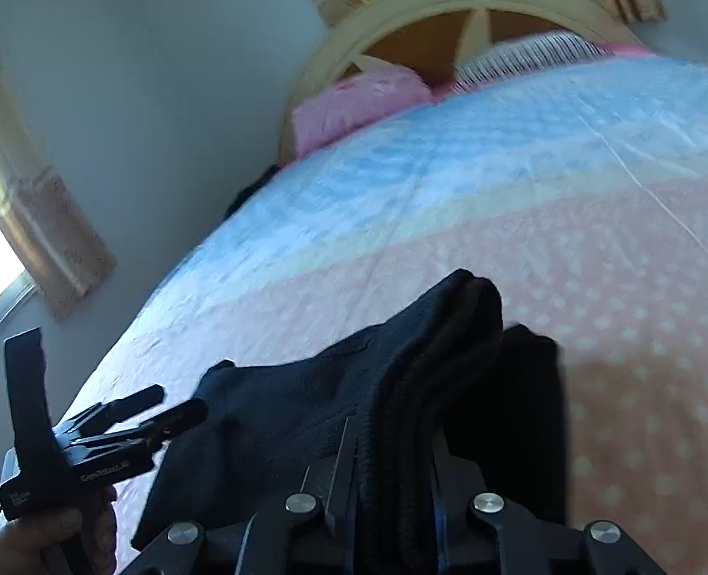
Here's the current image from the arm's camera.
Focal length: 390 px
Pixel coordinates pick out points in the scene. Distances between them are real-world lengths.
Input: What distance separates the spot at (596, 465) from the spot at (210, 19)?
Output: 8.0 feet
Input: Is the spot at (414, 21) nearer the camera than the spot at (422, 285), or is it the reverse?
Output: the spot at (422, 285)
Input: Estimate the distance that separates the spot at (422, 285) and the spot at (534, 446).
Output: 0.7 feet
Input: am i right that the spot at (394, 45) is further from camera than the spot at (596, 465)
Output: yes
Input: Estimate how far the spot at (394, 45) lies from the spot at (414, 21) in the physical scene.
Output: 0.5 feet
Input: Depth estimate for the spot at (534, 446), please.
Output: 0.5 feet
